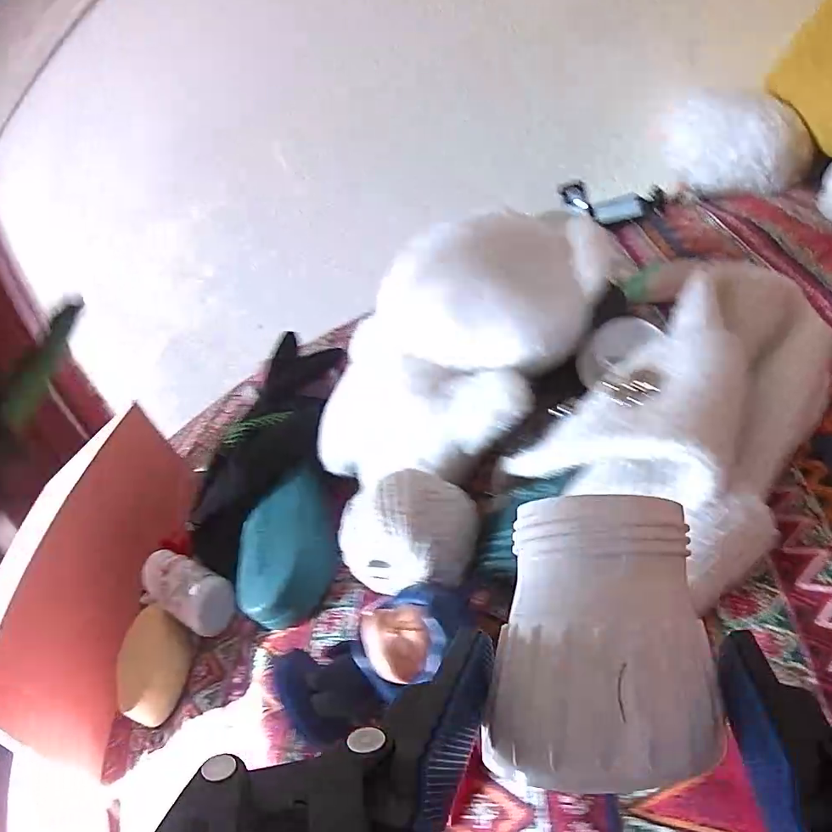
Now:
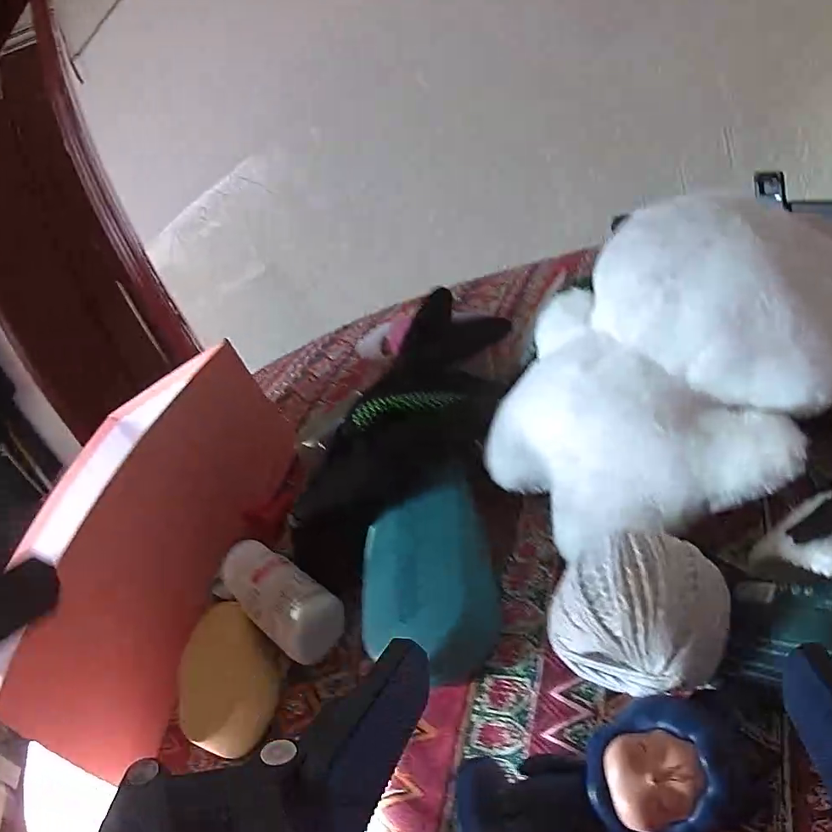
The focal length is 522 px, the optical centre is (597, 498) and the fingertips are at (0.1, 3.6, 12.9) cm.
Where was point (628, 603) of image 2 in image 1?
[382, 515]
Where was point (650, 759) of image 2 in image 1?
[391, 620]
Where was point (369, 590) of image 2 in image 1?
[243, 566]
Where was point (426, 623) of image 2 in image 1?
[270, 576]
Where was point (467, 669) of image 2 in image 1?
[307, 609]
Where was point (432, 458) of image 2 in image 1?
[289, 462]
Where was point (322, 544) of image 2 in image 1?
[212, 541]
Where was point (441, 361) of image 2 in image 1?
[291, 387]
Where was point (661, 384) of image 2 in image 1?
[418, 367]
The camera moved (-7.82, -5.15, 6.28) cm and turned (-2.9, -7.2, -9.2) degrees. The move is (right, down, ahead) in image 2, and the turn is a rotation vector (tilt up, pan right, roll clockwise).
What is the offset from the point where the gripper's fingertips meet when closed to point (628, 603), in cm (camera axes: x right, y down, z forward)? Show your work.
In image 1: (382, 515)
Lens distortion: too large to triangulate
Depth by eye ~ 16.9 cm
Right of the camera = (x - centre x) * depth / focal length = (628 - 597) * 16.9 / 522 = 1.0 cm
Down from the camera = (y - centre y) * depth / focal length = (603 - 498) * 16.9 / 522 = 3.4 cm
From the fingertips = (right, down, depth) - fingertips = (1.0, 3.4, 16.9) - (0.1, 3.6, 12.9) = (0.9, -0.2, 4.0) cm
If I closed now, would that point be between the fingertips? no
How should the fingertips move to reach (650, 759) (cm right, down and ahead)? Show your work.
In image 1: (391, 620)
Lens distortion: too large to triangulate
Depth by eye ~ 14.5 cm
Right of the camera ~ 1.6 cm
Down from the camera ~ 8.0 cm
From the fingertips = (right, down, depth) - fingertips = (1.6, 8.0, 14.5) - (0.1, 3.6, 12.9) = (1.5, 4.4, 1.6) cm
If I closed now, would that point be between the fingertips? no
